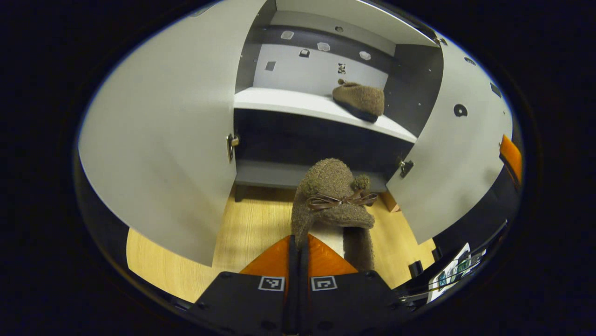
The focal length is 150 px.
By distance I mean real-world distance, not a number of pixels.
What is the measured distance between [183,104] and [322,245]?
0.198 m

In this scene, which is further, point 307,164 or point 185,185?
point 307,164

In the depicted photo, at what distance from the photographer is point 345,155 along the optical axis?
54.0 cm

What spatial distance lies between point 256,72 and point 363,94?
371mm

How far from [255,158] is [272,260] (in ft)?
1.236

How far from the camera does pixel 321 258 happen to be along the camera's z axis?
90mm

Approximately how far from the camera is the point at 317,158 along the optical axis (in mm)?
489

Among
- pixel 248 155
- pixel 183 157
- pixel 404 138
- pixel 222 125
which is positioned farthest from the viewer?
pixel 248 155

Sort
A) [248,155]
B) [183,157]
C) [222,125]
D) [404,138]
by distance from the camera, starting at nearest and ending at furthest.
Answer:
[183,157] → [222,125] → [404,138] → [248,155]

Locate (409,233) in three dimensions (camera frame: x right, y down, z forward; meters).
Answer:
(0.462, 0.298, 0.437)

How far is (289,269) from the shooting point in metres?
0.076

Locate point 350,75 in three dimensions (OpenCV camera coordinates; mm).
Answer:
(190, -388, 413)

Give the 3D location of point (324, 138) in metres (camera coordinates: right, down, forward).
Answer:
(0.109, -0.150, 0.596)

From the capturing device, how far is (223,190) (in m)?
0.274

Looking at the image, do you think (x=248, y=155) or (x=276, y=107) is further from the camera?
(x=248, y=155)

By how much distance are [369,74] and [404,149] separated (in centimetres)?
34.0

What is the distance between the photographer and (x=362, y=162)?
52.3 cm

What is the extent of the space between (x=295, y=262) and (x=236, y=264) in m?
0.319

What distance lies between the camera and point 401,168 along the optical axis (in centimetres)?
38.0

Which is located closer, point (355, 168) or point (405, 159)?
point (405, 159)

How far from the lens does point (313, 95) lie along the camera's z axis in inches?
17.19

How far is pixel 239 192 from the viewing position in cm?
42.8

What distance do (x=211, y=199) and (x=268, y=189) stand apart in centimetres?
30.0
